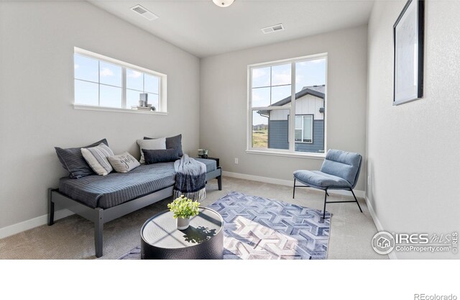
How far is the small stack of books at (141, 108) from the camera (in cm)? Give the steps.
Opposite edges: (131, 108), (152, 108)
True size ≈ 36.6 cm
Size in pixels = 152 - 131 = 21 px
Focal length ≈ 200 px
Distance from the camera = focal length * true size / size in pixels = 200 * 36.6 / 21 = 348.6 cm
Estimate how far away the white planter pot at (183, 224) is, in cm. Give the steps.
Opposite edges: (176, 223), (189, 223)
True size ≈ 9.8 cm
Size in pixels = 189 - 176 = 13 px
Distance from the camera = focal length * true size / size in pixels = 200 * 9.8 / 13 = 150.8 cm
